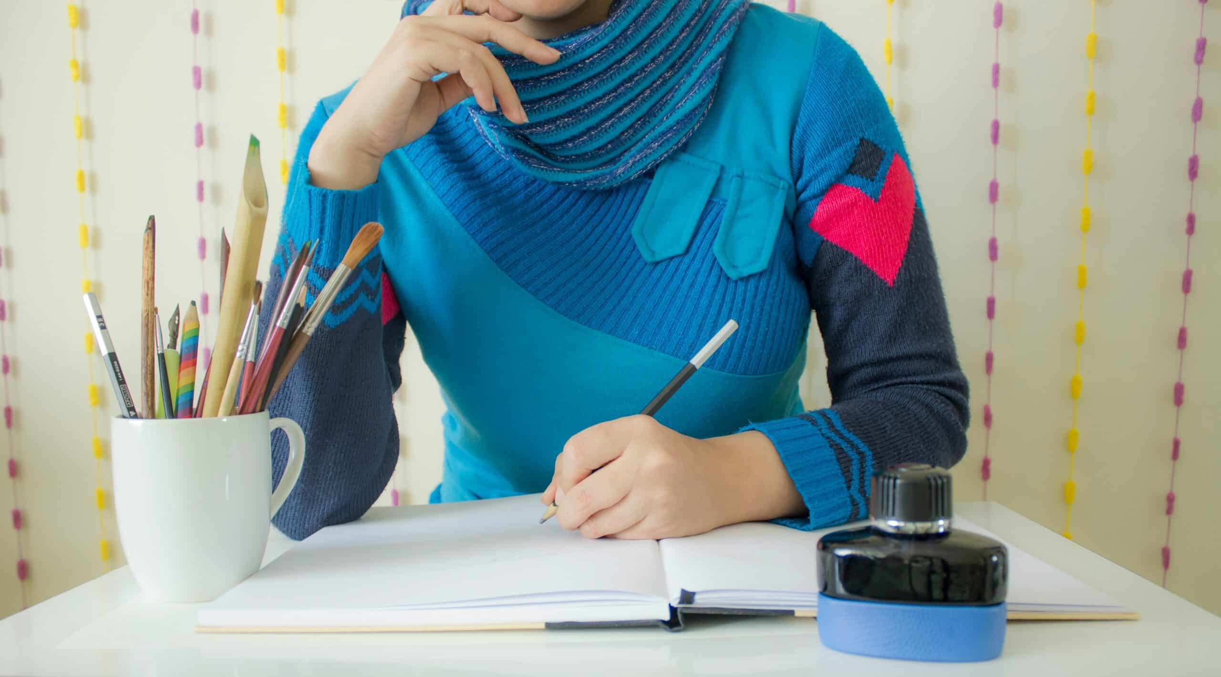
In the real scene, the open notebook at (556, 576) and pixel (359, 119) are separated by 12 inches, point to point.
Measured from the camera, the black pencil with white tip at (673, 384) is 26 inches away.
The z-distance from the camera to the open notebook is 21 inches.
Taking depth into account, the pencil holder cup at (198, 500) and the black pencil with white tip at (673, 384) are 10 inches apart.
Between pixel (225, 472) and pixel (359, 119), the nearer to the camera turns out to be pixel (225, 472).
